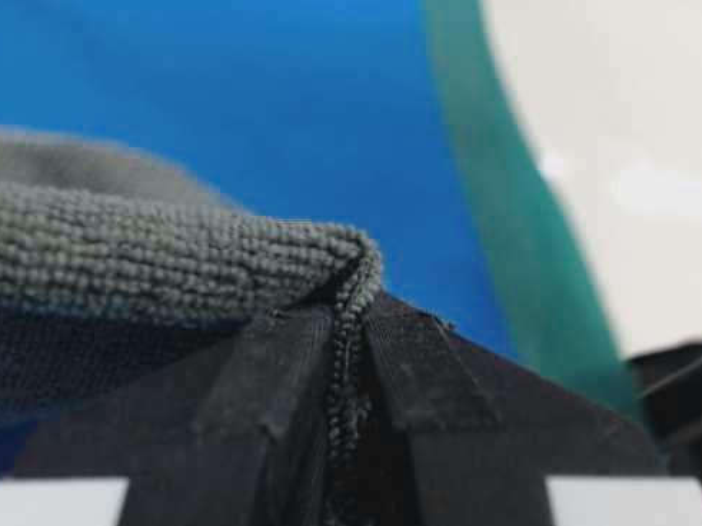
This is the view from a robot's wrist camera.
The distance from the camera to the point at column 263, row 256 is 154 millimeters.
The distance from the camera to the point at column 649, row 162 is 463 millimeters.
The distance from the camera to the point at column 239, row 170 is 339 millimeters.
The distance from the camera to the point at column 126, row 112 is 330 millimeters.
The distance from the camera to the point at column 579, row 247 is 398 millimeters.
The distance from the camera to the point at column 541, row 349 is 353 millimeters.
